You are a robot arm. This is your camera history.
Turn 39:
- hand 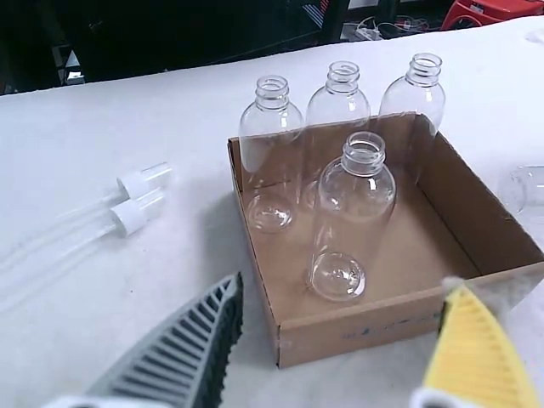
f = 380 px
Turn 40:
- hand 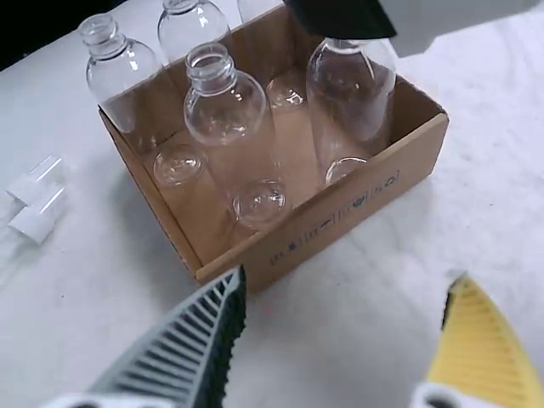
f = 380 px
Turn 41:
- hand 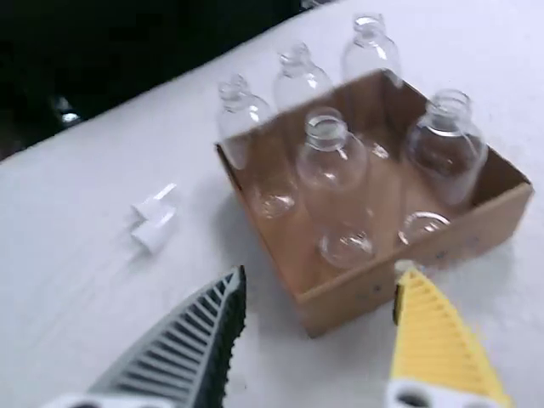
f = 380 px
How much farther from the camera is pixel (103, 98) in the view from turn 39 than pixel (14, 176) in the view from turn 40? 10.0 cm
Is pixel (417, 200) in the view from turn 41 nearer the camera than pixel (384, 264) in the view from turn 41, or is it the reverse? pixel (384, 264) in the view from turn 41
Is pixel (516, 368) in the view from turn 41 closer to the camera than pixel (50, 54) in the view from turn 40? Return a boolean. true
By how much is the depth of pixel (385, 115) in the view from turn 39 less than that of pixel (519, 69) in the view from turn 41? 8.0 cm
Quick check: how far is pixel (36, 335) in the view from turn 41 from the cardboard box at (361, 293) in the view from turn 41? around 28.8 cm
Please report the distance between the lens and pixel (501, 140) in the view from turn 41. around 35.4 cm
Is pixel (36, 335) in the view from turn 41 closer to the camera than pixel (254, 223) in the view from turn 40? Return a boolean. false
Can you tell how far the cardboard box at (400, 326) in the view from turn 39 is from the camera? around 25.6 cm
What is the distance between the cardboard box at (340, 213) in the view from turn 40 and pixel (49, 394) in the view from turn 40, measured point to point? around 23.7 cm
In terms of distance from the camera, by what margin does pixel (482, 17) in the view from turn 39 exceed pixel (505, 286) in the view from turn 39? around 110.9 cm
